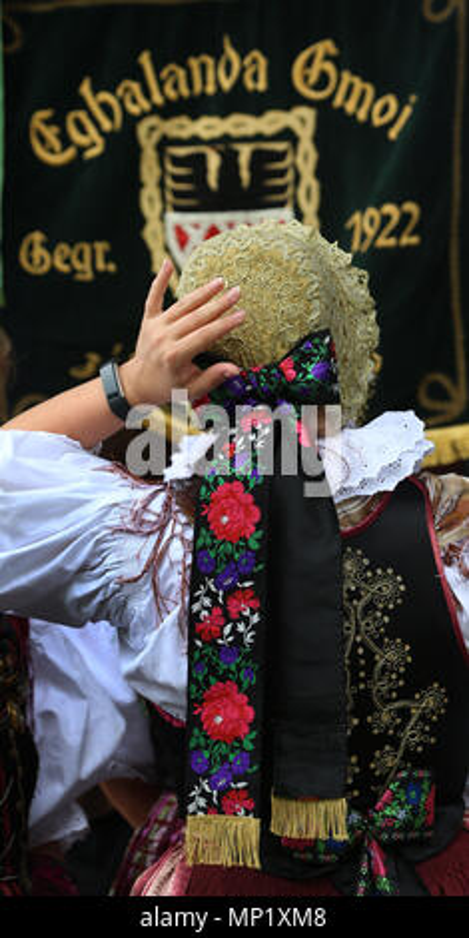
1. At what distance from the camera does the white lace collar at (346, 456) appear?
Around 159 centimetres.
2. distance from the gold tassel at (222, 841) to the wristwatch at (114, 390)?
Best guess: 45 centimetres.
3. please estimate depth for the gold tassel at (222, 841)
150 centimetres.
